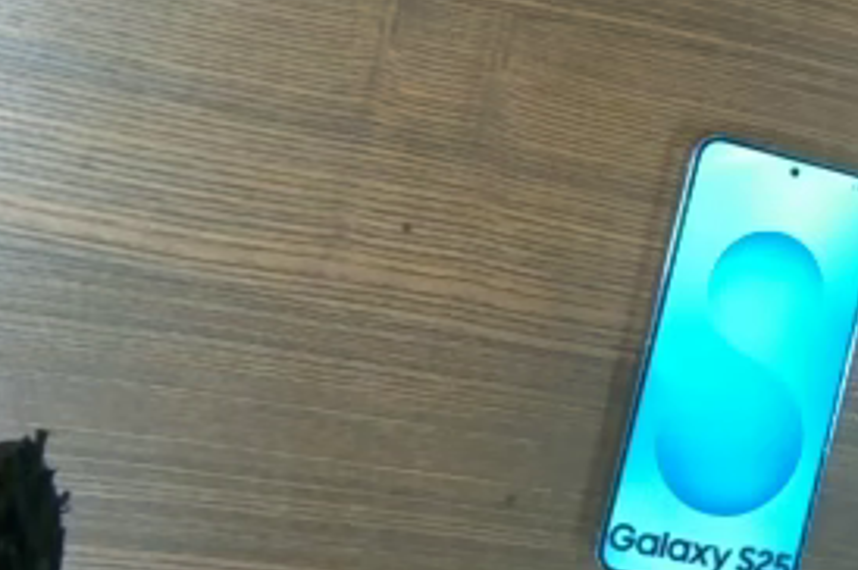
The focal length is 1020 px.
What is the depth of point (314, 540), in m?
0.314
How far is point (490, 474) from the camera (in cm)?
32.5
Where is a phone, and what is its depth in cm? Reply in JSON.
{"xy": [778, 236], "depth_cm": 33.5}
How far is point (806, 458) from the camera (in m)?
0.338
